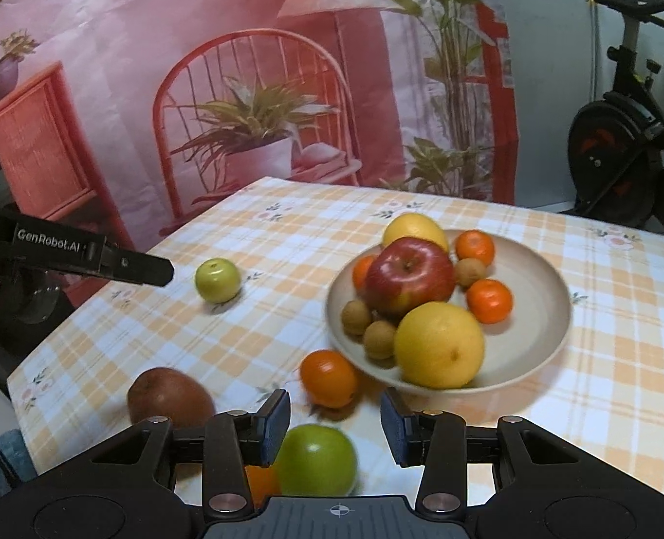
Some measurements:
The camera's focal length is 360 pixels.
Q1. I want to know how far the loose orange mandarin at (329, 378) is from the camera.
a. 34 centimeters
b. 22 centimeters
c. 14 centimeters
A1. b. 22 centimeters

Q2. Guess how far the spot at pixel (540, 357) is from the lens.
a. 10 centimeters
b. 5 centimeters
c. 21 centimeters
A2. c. 21 centimeters

Q3. Which is the far one, the spot at pixel (294, 488) or the brown kiwi at (170, 397)?
a. the spot at pixel (294, 488)
b. the brown kiwi at (170, 397)
A3. b. the brown kiwi at (170, 397)

Q4. Of the large green apple at (316, 460) and the beige round bowl at (547, 302), which is a longer way from the camera?
a. the large green apple
b. the beige round bowl
A4. b. the beige round bowl

